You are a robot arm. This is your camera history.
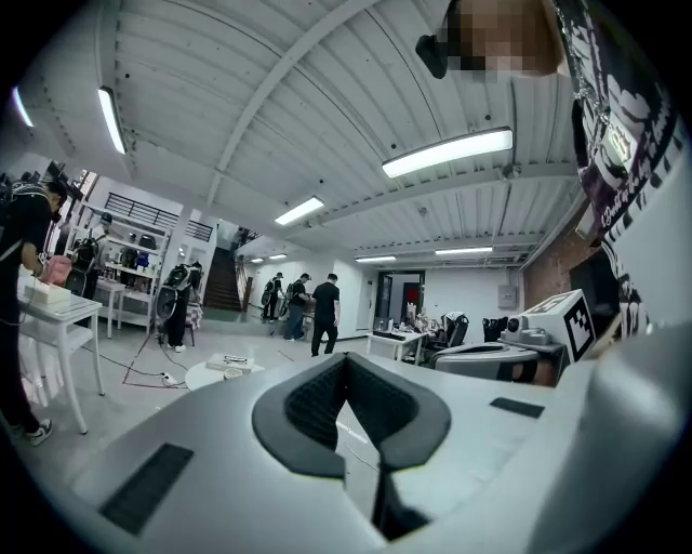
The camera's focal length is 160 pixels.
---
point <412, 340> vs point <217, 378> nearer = point <217, 378>
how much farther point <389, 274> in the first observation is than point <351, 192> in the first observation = 2.9 metres
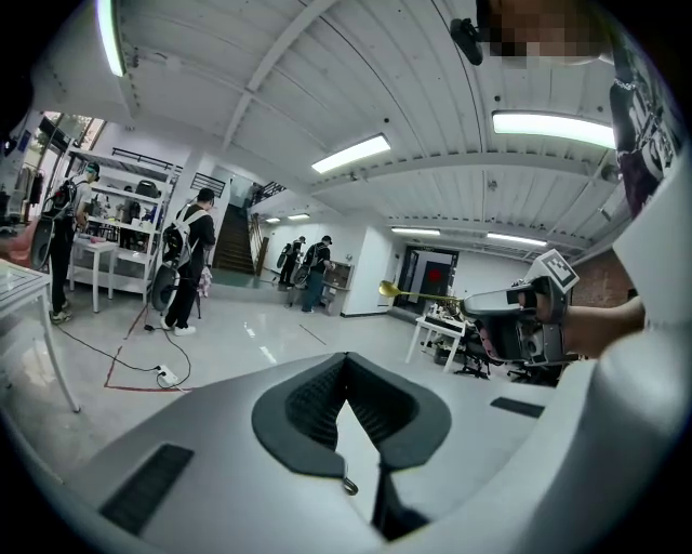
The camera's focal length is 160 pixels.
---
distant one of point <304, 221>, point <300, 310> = point <304, 221>
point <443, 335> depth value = 2.9 metres
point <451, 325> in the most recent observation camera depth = 1.7 metres
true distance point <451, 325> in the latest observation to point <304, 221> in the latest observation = 4.9 metres
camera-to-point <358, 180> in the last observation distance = 2.3 metres
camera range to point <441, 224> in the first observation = 2.8 metres
